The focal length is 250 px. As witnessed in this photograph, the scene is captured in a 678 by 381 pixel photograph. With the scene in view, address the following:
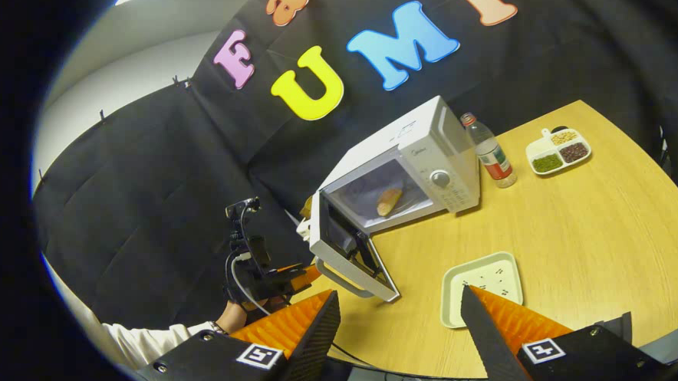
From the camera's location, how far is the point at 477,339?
3.67 inches

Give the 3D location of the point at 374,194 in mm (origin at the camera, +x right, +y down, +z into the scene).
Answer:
(111, 14, 770)

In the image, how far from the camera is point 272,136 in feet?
3.805

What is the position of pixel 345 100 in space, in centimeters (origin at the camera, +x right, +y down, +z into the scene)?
(1.2, -39.8, 91.8)

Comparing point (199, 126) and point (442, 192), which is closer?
point (442, 192)

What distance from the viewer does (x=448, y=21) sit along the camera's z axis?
0.573 meters

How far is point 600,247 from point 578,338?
0.330 metres

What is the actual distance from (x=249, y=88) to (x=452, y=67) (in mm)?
913

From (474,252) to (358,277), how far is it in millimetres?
233

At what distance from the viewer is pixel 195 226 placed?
1255 millimetres

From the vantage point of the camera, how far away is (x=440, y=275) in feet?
1.425

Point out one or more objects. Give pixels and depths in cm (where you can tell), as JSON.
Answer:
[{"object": "divided snack dish", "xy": [558, 148], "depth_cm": 40.6}, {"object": "bread roll", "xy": [390, 201], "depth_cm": 71.7}, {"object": "plastic bottle", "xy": [492, 150], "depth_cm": 45.0}, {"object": "white microwave", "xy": [425, 148], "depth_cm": 46.9}, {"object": "empty square plate", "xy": [482, 284]}]

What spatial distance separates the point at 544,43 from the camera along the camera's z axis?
0.440 meters

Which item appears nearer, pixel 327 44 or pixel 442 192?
pixel 442 192

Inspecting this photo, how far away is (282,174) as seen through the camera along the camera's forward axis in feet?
4.156

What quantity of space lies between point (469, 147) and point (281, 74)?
84.6 cm

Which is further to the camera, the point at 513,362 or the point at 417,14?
the point at 417,14

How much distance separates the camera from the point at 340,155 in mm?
1074
